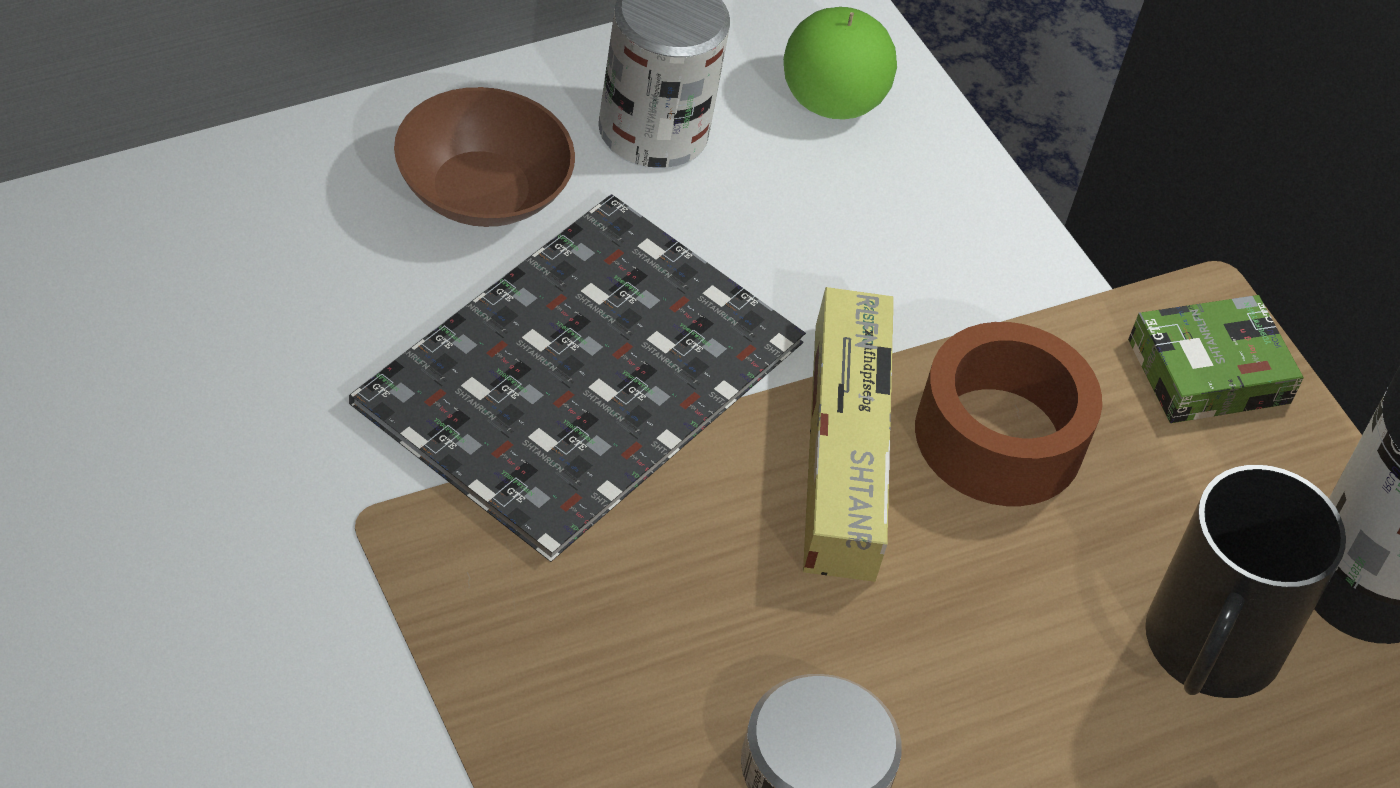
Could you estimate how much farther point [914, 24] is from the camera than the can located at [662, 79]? 4.8 feet.
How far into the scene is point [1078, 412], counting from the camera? 5.2 feet.
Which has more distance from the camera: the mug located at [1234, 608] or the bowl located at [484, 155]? The bowl.
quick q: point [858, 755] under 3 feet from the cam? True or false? False.
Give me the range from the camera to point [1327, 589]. 5.1 feet.
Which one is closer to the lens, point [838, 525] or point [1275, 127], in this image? Point [838, 525].
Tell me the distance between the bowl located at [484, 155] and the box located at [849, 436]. 1.1 feet.
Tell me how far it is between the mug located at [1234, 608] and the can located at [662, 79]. 1.6 feet.
